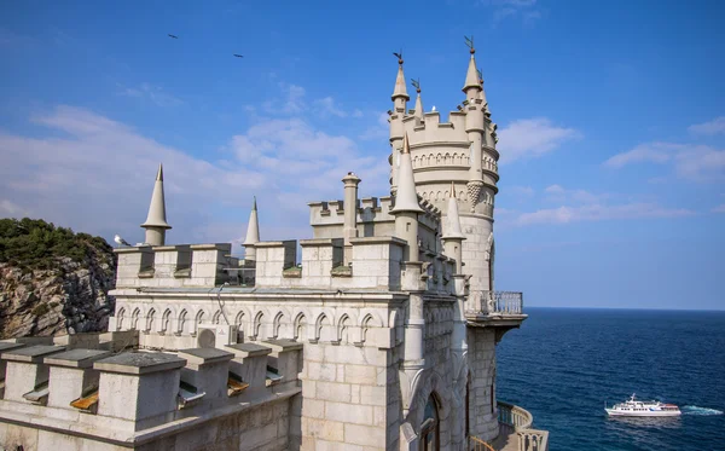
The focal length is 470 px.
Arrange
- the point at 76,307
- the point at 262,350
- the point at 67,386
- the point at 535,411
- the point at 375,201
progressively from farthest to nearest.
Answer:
the point at 535,411
the point at 76,307
the point at 375,201
the point at 262,350
the point at 67,386

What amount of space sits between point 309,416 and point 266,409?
101 cm

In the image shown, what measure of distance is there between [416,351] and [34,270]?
130 feet

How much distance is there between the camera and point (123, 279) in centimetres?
1185

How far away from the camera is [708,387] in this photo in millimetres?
62625

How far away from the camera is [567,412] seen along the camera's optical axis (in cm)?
4856

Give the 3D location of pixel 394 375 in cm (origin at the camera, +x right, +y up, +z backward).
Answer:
(61, -287, -898)

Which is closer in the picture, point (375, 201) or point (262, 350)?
point (262, 350)

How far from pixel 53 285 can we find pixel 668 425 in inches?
2213

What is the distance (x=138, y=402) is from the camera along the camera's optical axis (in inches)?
227

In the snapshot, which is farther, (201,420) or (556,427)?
(556,427)

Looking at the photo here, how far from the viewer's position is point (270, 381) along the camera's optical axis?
8.41 m

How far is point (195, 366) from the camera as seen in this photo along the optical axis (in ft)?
21.9

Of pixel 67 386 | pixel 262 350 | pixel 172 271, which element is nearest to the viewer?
pixel 67 386

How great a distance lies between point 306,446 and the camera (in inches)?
358

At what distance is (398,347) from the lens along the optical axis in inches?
361

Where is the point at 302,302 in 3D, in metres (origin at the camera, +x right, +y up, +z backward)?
(-1.19, -1.54, -9.38)

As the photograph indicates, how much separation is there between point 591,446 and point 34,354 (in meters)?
42.6

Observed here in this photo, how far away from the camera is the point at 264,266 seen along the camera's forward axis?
395 inches

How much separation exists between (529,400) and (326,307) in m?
51.8

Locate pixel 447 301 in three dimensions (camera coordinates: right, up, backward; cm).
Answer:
(233, -208, -1285)

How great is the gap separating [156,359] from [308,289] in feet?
12.3

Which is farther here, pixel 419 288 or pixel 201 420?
pixel 419 288
